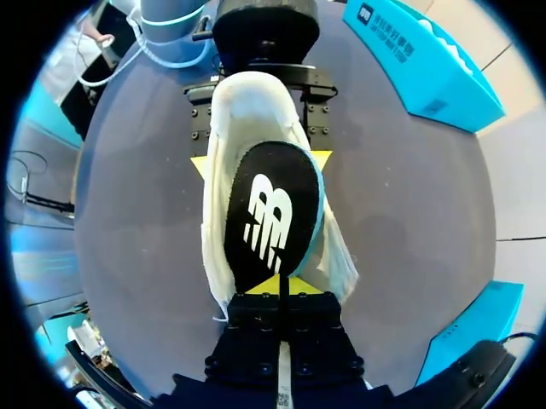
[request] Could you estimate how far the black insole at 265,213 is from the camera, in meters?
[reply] 0.110m
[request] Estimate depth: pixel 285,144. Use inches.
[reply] 4.0in
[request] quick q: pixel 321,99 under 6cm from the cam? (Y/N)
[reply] N
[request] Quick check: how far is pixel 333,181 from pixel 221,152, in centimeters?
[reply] 13.1cm
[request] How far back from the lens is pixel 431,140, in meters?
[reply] 0.214m
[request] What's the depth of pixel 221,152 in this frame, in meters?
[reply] 0.103m
